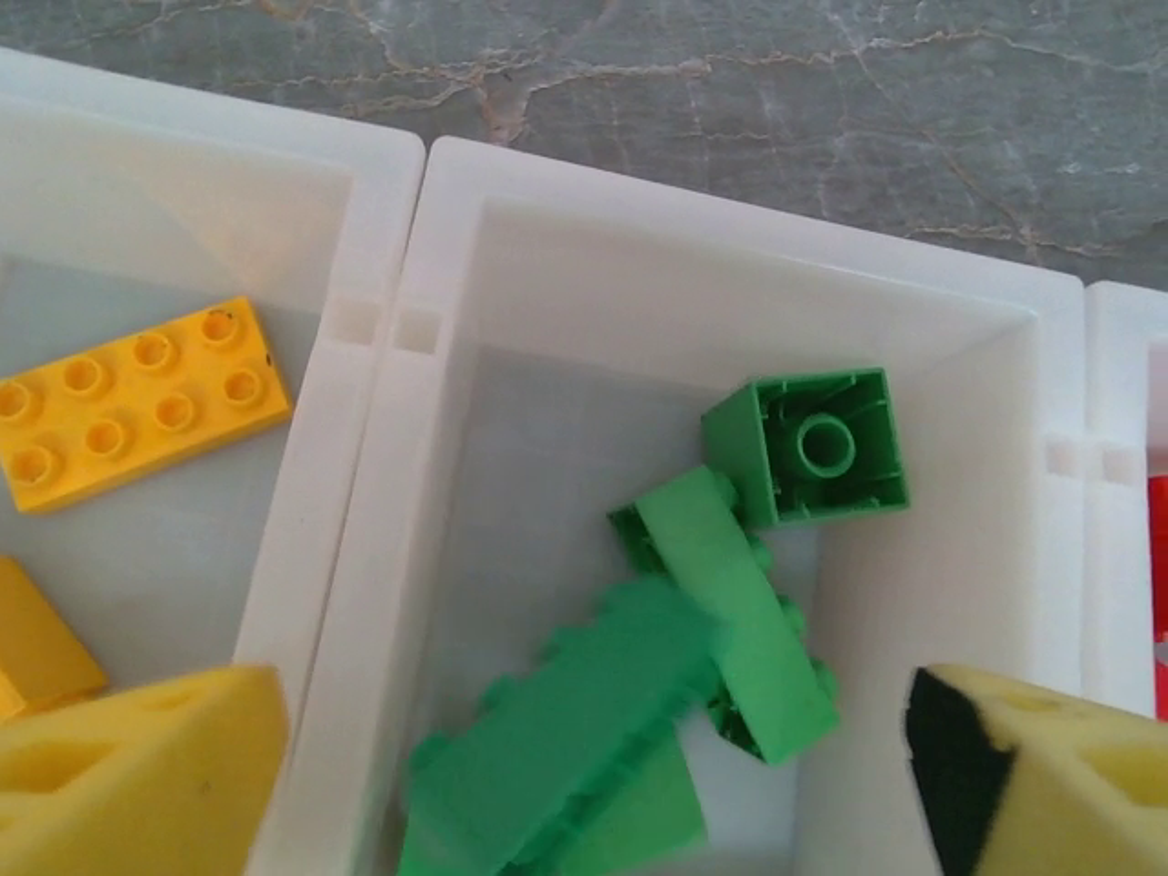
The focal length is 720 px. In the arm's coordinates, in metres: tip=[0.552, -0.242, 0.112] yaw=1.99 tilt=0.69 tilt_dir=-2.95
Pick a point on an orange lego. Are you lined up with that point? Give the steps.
Orange lego: at (99, 418)
Spot straight below the gripper: (538, 667)
Offset right in the image: about -0.099 m
Offset up in the image: about 0.055 m
Image right, in the arm's axes = (cos(yaw), sin(yaw)) = (cos(1.99), sin(1.99)) = (-0.407, 0.913)
Image up, in the arm's axes = (-sin(yaw), cos(yaw)) = (-0.913, -0.407)
Move = offset right * image right + offset up * image up = -0.099 * (-0.407, 0.913) + 0.055 * (-0.913, -0.407) = (-0.010, -0.113) m
New position = tip + move = (0.552, -0.242) + (-0.010, -0.113) = (0.542, -0.355) m
Length of the move = sqrt((-0.010)^2 + (-0.113)^2) = 0.113 m
Lined up (within 0.02 m)? 0.113 >= 0.02, so no
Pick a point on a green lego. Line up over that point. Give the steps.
Green lego: at (805, 442)
Spot straight below the gripper: (538, 667)
Offset right in the image: about 0.059 m
Offset up in the image: about 0.047 m
Image right, in the arm's axes = (cos(yaw), sin(yaw)) = (cos(1.99), sin(1.99)) = (-0.407, 0.913)
Image up, in the arm's axes = (-sin(yaw), cos(yaw)) = (-0.913, -0.407)
Move = offset right * image right + offset up * image up = 0.059 * (-0.407, 0.913) + 0.047 * (-0.913, -0.407) = (-0.067, 0.035) m
New position = tip + move = (0.552, -0.242) + (-0.067, 0.035) = (0.485, -0.207) m
Length of the move = sqrt((-0.067)^2 + 0.035^2) = 0.076 m
Already lined up (within 0.02 m)? 0.076 >= 0.02, so no
